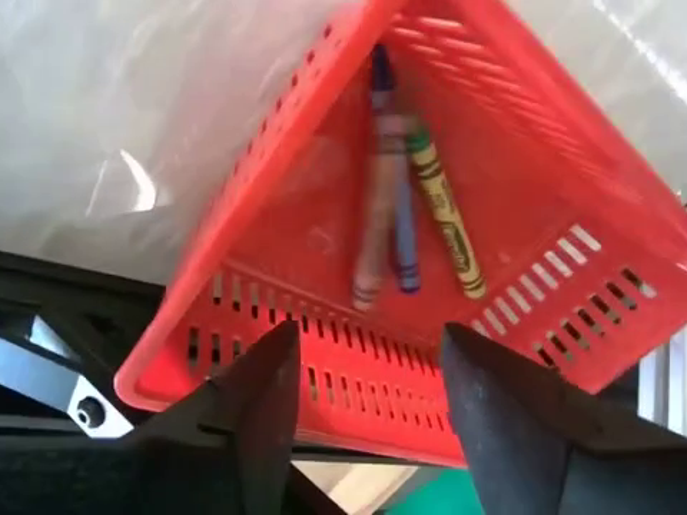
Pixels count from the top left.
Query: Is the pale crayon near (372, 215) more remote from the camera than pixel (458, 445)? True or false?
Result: false
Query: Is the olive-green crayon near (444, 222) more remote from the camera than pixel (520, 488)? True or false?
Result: true
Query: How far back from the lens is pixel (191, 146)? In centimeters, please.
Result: Maybe 14.2 centimeters.
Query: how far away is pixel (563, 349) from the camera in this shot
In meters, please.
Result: Roughly 0.194 meters.
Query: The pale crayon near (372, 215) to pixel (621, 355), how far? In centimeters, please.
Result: About 10.9 centimeters, straight-line.
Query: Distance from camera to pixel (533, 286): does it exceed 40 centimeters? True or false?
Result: false
